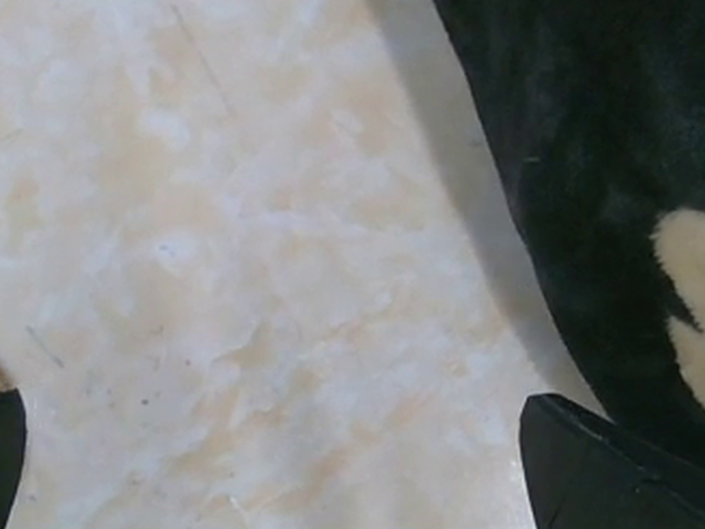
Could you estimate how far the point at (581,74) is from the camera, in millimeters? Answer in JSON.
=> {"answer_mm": 246}
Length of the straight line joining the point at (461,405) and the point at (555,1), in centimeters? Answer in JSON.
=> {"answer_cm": 16.1}
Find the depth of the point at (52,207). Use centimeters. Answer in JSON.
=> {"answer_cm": 36.3}
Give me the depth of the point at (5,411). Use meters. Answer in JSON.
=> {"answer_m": 0.141}
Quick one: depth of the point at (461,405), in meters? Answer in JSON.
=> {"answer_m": 0.338}
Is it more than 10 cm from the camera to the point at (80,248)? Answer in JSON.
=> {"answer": true}
